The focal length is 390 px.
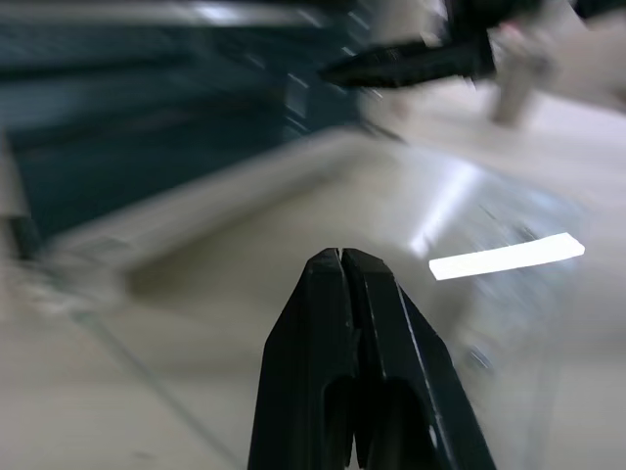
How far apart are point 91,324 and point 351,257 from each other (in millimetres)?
138

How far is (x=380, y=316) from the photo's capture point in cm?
6.6

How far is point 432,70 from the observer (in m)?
0.22

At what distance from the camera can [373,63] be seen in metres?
0.23

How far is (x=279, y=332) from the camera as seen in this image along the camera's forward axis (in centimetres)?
6.9

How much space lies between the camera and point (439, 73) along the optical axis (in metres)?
0.22

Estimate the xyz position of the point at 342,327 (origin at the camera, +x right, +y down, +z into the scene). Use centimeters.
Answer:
(0.5, 1.5, 6.5)

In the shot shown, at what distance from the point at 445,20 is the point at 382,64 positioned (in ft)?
0.13

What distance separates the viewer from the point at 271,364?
0.06 meters

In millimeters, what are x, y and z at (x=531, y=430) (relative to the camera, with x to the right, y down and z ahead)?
(91, 81, 159)

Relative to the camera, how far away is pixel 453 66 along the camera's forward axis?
21.3 centimetres

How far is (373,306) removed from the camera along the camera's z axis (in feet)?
0.22

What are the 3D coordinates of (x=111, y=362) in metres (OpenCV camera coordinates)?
(-0.083, 0.052, 0.160)

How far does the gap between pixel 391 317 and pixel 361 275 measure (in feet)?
0.04

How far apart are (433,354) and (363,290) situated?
16 millimetres

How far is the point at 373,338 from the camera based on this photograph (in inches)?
2.48
